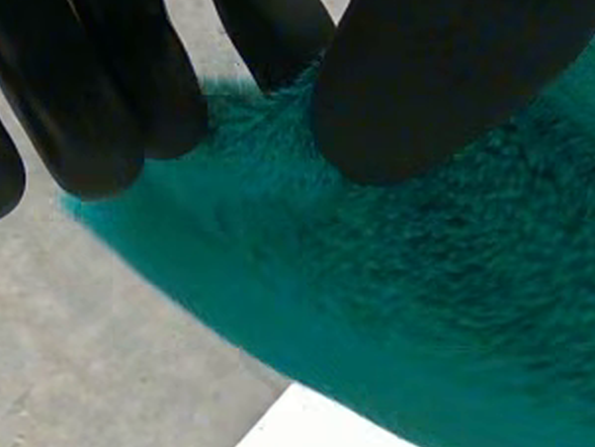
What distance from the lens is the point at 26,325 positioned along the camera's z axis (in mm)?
551

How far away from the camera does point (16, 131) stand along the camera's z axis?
56.2 cm

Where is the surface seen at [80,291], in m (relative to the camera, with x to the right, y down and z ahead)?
(-0.163, 0.051, 0.569)

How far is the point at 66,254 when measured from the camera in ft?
1.86

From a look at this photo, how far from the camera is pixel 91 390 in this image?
56.7cm

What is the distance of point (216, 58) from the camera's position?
0.63m

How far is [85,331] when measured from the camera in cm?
56.9

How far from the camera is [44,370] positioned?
554 millimetres

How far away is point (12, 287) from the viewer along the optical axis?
550 millimetres

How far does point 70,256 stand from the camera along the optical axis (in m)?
0.57
